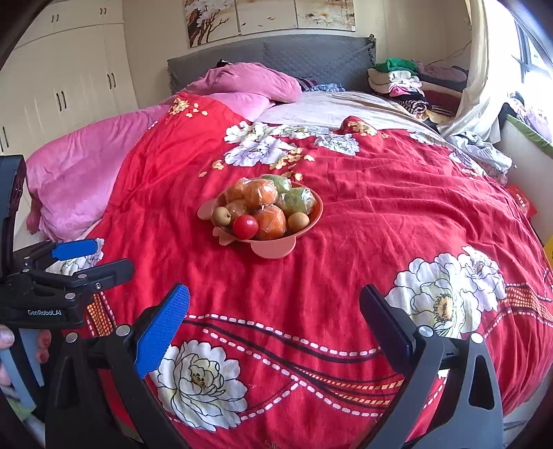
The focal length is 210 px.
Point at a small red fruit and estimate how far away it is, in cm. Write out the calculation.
Position in the image: (244, 226)
Edges: (236, 218), (254, 236)
Size in the image = sqrt((254 - 236)^2 + (236 - 218)^2) = 25 px
Physical size ≈ 2.7 cm
Depth = focal length * physical size / size in the image = 210 * 2.7 / 25 = 22.7 cm
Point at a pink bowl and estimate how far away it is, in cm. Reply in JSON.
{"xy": [279, 248], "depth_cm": 21.6}
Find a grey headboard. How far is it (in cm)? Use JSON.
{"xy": [323, 58], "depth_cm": 146.5}
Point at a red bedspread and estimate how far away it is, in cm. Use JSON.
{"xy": [273, 359], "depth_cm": 14.8}
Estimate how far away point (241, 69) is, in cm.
79.8
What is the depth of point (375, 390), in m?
0.116
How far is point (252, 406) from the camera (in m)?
0.122
